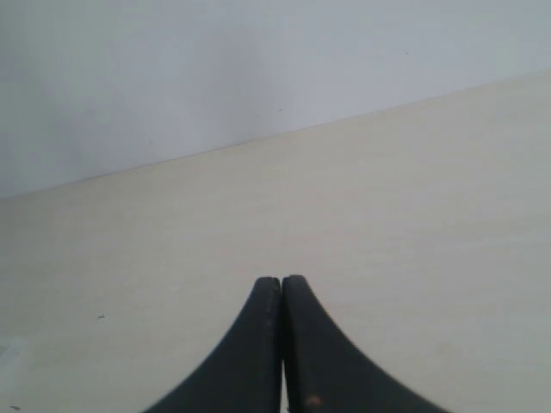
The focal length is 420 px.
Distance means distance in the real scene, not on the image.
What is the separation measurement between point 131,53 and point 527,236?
60.1 centimetres

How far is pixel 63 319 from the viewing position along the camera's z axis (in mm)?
464

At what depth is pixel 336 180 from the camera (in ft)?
1.798

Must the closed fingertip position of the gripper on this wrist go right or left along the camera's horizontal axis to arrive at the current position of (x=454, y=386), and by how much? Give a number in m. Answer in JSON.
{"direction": "right", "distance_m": 0.116}

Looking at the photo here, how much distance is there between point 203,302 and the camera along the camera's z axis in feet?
1.385

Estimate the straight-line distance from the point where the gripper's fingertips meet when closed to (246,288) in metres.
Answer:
0.309

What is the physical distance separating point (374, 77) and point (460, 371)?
47.4 cm

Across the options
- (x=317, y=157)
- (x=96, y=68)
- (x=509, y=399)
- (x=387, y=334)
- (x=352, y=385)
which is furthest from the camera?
(x=96, y=68)

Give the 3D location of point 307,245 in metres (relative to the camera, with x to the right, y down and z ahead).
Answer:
(0.036, 0.059, 0.450)

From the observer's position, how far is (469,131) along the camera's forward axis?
0.553m

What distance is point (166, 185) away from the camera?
687mm

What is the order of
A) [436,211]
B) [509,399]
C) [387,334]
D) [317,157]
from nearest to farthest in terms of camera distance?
1. [509,399]
2. [387,334]
3. [436,211]
4. [317,157]

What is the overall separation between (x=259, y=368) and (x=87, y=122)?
77.8cm

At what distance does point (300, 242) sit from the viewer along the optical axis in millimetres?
459

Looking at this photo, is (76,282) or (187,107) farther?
(187,107)

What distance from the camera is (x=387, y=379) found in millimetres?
70

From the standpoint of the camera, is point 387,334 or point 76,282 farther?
point 76,282

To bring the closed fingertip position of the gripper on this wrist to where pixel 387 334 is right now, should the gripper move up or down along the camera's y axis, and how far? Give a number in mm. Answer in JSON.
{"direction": "down", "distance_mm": 78}

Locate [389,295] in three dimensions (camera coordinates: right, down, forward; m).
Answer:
(0.098, 0.089, 0.361)

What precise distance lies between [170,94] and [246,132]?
142 millimetres

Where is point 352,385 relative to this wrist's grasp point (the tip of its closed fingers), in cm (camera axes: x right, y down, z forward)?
(1.1, -0.3, -5.3)

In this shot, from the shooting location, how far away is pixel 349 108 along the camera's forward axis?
691mm

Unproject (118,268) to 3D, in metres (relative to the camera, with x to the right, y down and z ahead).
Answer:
(-0.190, 0.095, 0.521)

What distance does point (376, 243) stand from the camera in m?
0.420

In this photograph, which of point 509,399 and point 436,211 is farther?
point 436,211

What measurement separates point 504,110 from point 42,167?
0.800 metres

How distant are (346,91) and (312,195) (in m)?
0.227
